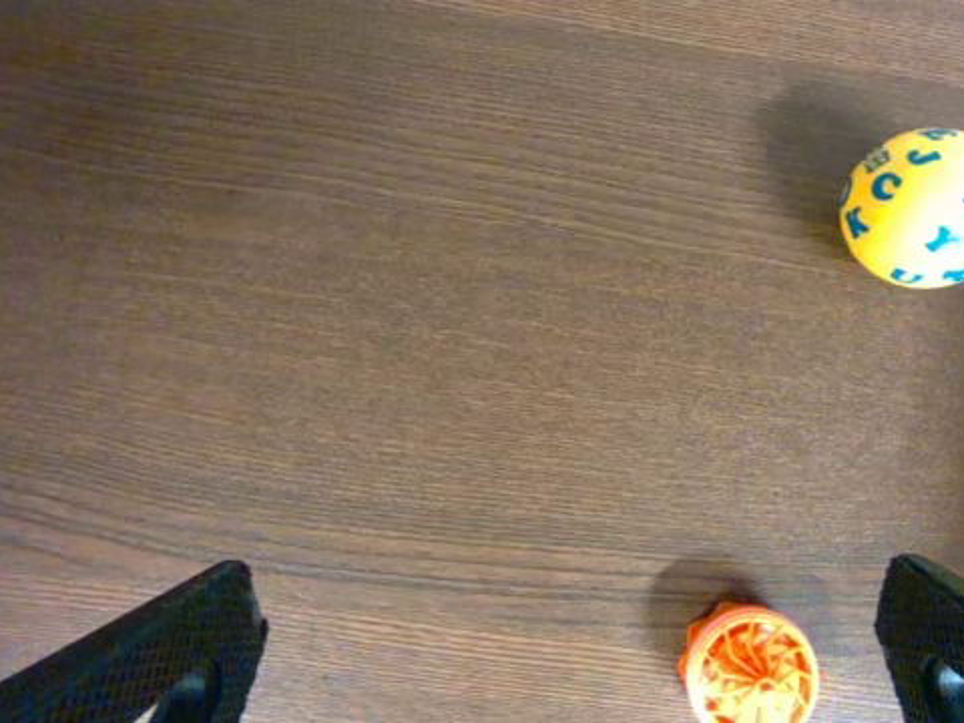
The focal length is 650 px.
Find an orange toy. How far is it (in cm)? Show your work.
Pixel: (750, 669)
Opposite edges: (679, 662), (816, 662)
Apparent size = 816 - 679 = 137 px
Actual size ≈ 5.2 cm
Depth = focal length * actual size / apparent size = 650 * 5.2 / 137 = 24.7 cm
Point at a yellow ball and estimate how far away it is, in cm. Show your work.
Pixel: (928, 213)
Opposite edges: (929, 129), (929, 288)
Apparent size = 288 - 129 = 159 px
Actual size ≈ 6.2 cm
Depth = focal length * actual size / apparent size = 650 * 6.2 / 159 = 25.3 cm
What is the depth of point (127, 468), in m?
0.27
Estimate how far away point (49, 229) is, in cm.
28.8
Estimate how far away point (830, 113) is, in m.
0.32
